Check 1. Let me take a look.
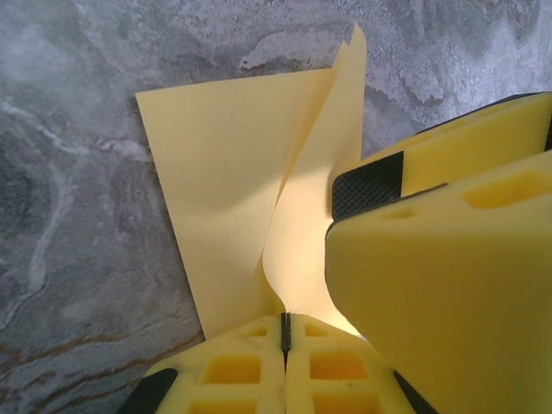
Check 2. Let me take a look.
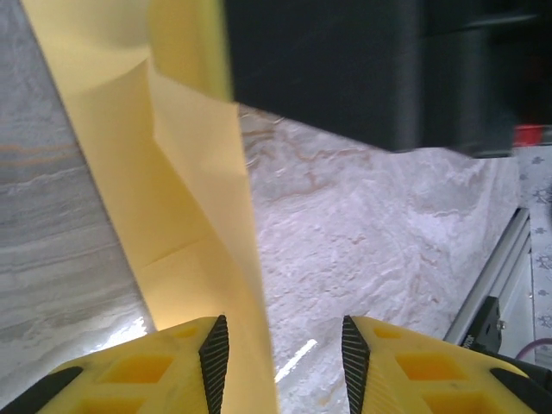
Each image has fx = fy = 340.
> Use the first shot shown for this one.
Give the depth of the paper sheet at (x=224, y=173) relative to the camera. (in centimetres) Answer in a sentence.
The distance between the lens and the paper sheet at (x=224, y=173) is 8.1 centimeters.
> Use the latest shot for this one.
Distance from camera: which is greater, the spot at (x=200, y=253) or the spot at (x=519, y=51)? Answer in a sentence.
Of the spot at (x=200, y=253) and the spot at (x=519, y=51), the one sitting further away is the spot at (x=200, y=253).
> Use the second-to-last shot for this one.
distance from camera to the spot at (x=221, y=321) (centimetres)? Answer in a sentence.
The distance between the lens and the spot at (x=221, y=321) is 8.4 centimeters.
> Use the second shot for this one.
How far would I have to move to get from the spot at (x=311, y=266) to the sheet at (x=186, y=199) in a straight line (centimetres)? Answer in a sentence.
distance from the spot at (x=311, y=266) to the sheet at (x=186, y=199) is roughly 7.7 centimeters
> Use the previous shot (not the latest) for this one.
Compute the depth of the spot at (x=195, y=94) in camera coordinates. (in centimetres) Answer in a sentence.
The distance from the camera to the spot at (x=195, y=94) is 7.5 centimeters.
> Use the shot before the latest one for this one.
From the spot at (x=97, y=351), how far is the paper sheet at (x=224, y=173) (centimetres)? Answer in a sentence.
From the spot at (x=97, y=351) to the paper sheet at (x=224, y=173) it is 4.5 centimeters.
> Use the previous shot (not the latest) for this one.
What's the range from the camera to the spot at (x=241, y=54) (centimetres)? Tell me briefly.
The camera depth at the spot at (x=241, y=54) is 8.2 centimeters.
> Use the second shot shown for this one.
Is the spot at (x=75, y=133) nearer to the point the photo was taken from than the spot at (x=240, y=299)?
Yes
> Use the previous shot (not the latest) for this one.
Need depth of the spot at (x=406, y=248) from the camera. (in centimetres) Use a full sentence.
The camera's distance to the spot at (x=406, y=248) comes out to 4.6 centimeters.
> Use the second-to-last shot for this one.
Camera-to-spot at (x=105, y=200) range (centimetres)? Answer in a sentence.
In camera coordinates, the spot at (x=105, y=200) has a depth of 6.4 centimeters.
